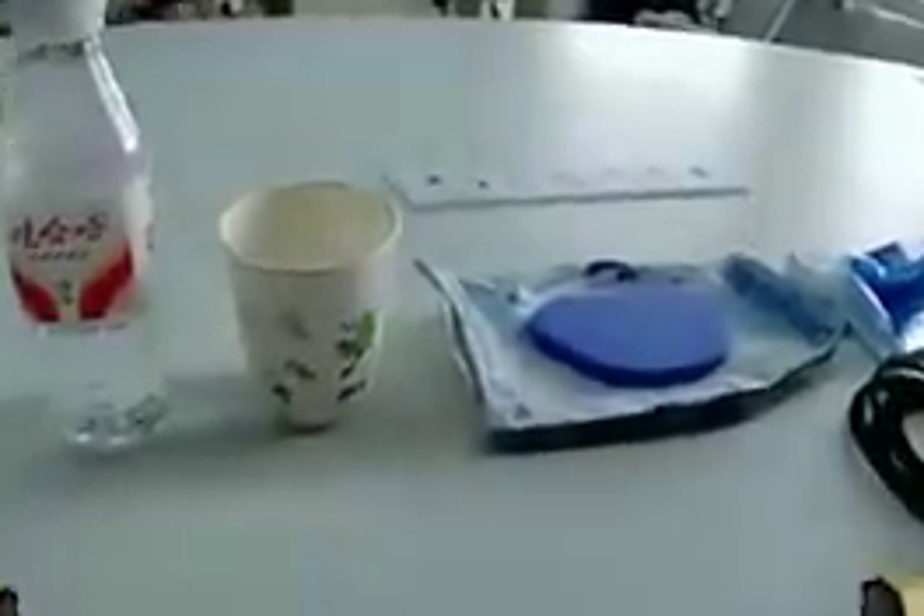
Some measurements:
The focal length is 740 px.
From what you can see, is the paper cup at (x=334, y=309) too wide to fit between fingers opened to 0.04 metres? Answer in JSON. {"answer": true}
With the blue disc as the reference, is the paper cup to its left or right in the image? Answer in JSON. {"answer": "left"}
